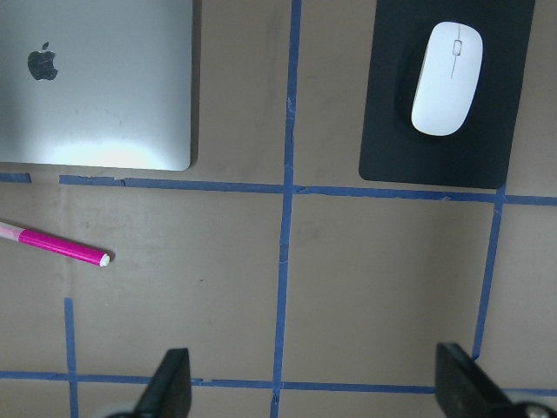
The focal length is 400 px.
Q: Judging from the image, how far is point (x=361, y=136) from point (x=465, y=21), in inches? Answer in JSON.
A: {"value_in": 6.2}
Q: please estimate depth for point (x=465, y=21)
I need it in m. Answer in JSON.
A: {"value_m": 0.418}
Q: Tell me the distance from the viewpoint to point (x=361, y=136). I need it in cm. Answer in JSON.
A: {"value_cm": 43.9}
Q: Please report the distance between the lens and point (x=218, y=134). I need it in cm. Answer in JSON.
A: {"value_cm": 43.7}
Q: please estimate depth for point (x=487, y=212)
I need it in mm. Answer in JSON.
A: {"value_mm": 457}
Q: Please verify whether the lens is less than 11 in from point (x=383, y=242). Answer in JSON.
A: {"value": false}
